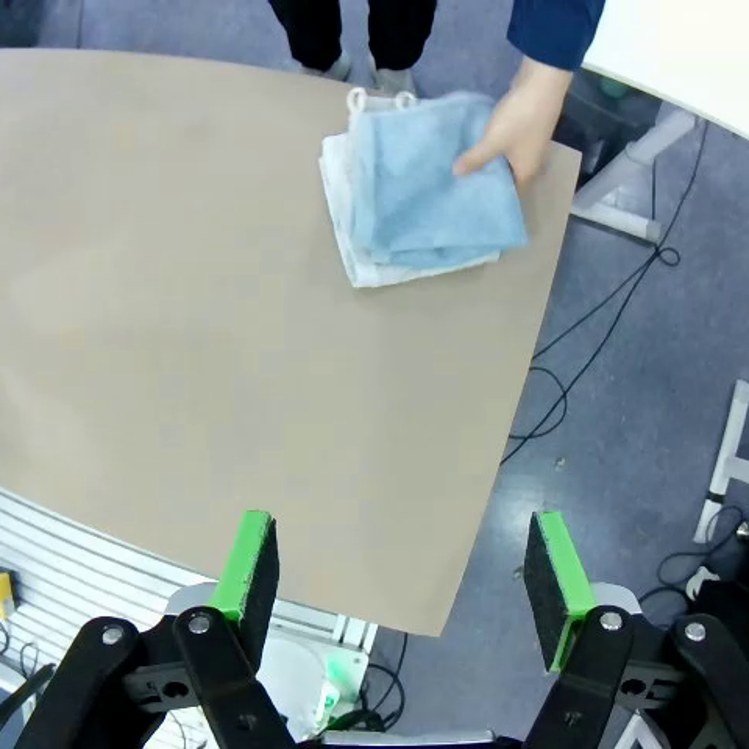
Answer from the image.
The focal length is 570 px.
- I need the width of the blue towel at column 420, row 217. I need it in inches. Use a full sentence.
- The width across the blue towel at column 420, row 217 works out to 6.2 inches.
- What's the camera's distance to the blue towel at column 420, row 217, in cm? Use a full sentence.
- The blue towel at column 420, row 217 appears at a camera distance of 53.2 centimetres.
